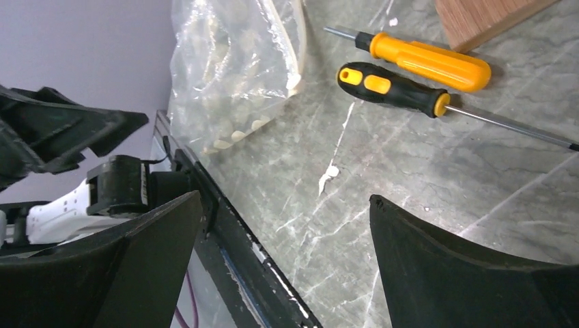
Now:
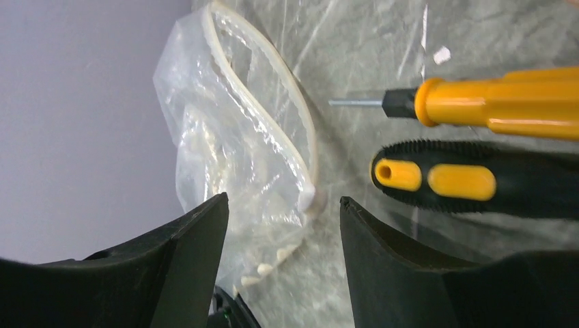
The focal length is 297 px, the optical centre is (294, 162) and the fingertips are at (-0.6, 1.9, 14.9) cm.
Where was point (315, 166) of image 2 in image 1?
[302, 66]
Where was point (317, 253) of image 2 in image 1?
[282, 128]
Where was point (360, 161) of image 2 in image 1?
[330, 71]
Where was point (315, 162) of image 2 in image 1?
[302, 64]
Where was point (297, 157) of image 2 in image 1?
[293, 57]
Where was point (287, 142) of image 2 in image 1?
[289, 45]
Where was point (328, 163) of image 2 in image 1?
[308, 69]
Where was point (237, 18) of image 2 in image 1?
out of view
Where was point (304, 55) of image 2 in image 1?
out of view
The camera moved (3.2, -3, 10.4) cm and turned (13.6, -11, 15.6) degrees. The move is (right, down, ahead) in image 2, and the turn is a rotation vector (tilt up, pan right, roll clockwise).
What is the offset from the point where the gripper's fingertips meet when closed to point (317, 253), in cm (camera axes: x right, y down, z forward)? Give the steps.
In image 1: (282, 128)
Lens distortion: small
Without the rotation = (282, 128) rotated by (-13.6, 11, -15.6) degrees = (340, 195)
Shift in y = 195 − 253 = -58 px
Pixels from centre = 195 − 162 = 33 px
Depth = (focal length × move down − pixels from centre × move ahead) ÷ shift = (297 × (-3) − 33 × 10.4) ÷ (-58) = (-891 − 343.2) ÷ (-58) = -1234.2 ÷ (-58) = 21.3 cm
Right of the camera = (x − centre x) × depth ÷ focal length = (317 − 294) × 21.3 ÷ 297 = 1.6 cm
Down from the camera = (y − centre y) × depth ÷ focal length = (253 − 162) × 21.3 ÷ 297 = 6.5 cm
Offset = (right, down, depth) − fingertips = (1.6, 6.5, 21.3) − (-0.6, 1.9, 14.9) = (2.2, 4.6, 6.4) cm
Between the fingers? no
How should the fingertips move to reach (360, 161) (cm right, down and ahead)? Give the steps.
In image 1: (330, 71)
Lens distortion: small
Without the rotation = (330, 71) rotated by (-13.6, 11, -15.6) degrees = (370, 128)
Shift in y = 128 − 161 = -33 px
Pixels from centre = 128 − 162 = -34 px
Depth = (focal length × move down − pixels from centre × move ahead) ÷ shift = (297 × (-3) − (-34) × 10.4) ÷ (-33) = (-891 − (-353.6)) ÷ (-33) = -537.4 ÷ (-33) = 16.3 cm
Right of the camera = (x − centre x) × depth ÷ focal length = (360 − 294) × 16.3 ÷ 297 = 3.6 cm
Down from the camera = (y − centre y) × depth ÷ focal length = (161 − 162) × 16.3 ÷ 297 = -0.1 cm
Offset = (right, down, depth) − fingertips = (3.6, -0.1, 16.3) − (-0.6, 1.9, 14.9) = (4.2, -2.0, 1.4) cm
Between the fingers? no
